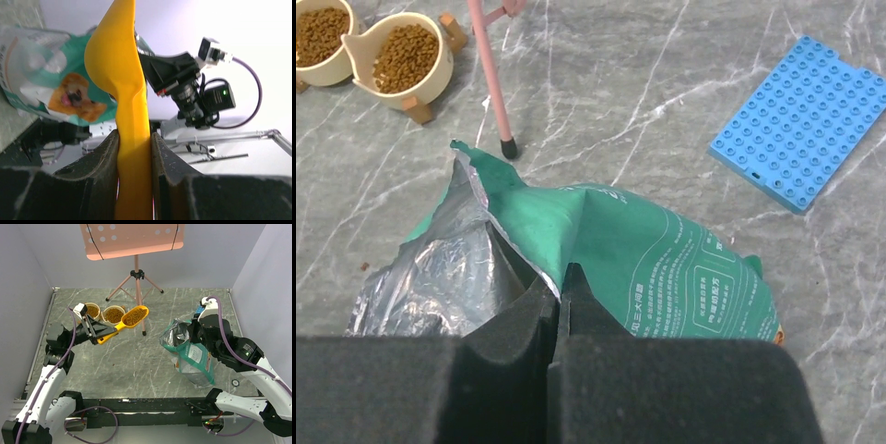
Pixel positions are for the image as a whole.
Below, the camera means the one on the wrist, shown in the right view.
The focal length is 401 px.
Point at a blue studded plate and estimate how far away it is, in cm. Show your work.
Position in the image: (803, 120)
Edges: (759, 84), (848, 156)
Size in the image = √((848 − 759)² + (156 − 84)²) = 114 px
Real size ≈ 12.9 cm
Distance from the camera = focal length × real size / size in the image = 401 × 12.9 / 114 = 45.4 cm
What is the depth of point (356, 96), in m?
0.583
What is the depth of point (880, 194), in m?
0.452
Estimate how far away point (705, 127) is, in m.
0.500
